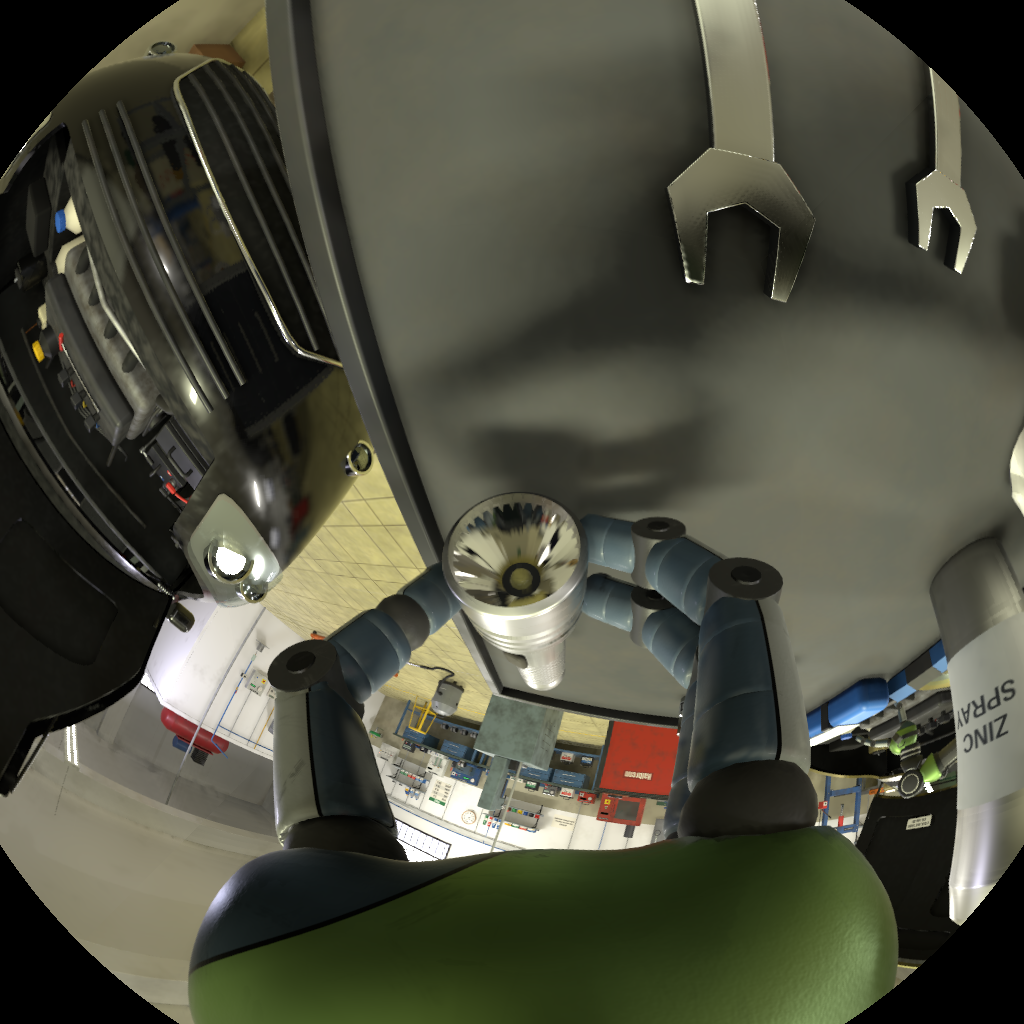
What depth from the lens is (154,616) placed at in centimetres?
79.0

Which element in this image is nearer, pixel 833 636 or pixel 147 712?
pixel 833 636

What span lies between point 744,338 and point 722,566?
0.07 metres

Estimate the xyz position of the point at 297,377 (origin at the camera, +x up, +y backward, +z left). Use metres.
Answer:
(0.246, -0.564, 0.392)

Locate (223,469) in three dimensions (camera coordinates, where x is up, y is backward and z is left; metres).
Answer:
(0.074, -0.504, 0.506)

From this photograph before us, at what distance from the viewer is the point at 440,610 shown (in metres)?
0.11

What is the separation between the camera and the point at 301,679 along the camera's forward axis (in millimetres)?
69

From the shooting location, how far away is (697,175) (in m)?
0.05

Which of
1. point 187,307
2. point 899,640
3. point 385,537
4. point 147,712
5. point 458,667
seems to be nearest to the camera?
point 899,640

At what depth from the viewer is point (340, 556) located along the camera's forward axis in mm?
2526

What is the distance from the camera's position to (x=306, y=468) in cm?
66.0

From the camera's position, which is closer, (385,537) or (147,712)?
(385,537)

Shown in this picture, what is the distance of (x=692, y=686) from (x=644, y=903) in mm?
66

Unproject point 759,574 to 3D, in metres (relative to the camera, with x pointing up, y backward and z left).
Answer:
(-0.013, -0.066, -0.053)

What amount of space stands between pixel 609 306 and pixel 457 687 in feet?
15.38

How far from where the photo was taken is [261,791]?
20.635ft

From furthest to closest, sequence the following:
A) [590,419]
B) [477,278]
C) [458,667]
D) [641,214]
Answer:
[458,667], [590,419], [477,278], [641,214]

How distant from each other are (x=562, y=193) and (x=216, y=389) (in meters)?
0.62

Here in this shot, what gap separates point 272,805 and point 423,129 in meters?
11.90

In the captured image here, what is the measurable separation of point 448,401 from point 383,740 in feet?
30.66

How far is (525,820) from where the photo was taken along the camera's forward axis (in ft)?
16.71

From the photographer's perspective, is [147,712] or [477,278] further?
[147,712]

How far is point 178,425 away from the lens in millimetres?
628
